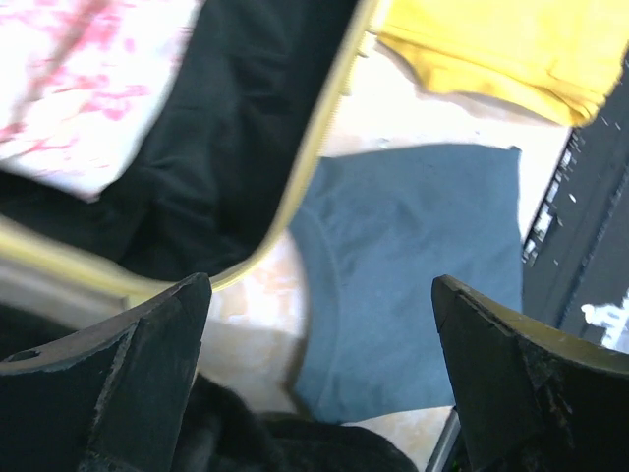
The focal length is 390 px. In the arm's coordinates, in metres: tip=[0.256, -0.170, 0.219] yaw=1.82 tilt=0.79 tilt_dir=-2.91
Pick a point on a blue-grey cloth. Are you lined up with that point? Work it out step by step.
Blue-grey cloth: at (413, 256)
Going straight down, the gripper lands at: (320, 241)
Gap right in the image ≈ 0.080 m
Gap up in the image ≈ -0.013 m
Image right, in the arm's axes = (cos(yaw), sin(yaw)) = (cos(1.82), sin(1.82)) = (-0.247, 0.969)
Image up, in the arm's axes = (-sin(yaw), cos(yaw)) = (-0.969, -0.247)
Move = gap right · image right + gap up · image up = 0.080 · (-0.247, 0.969) + (-0.013) · (-0.969, -0.247) = (-0.007, 0.081) m
Goal = tip + move = (0.256, -0.170) + (-0.007, 0.081) = (0.249, -0.089) m
Distance to move = √((-0.007)² + 0.081²) = 0.081 m
Lined up (within 0.02 m)? 0.081 ≥ 0.02, so no
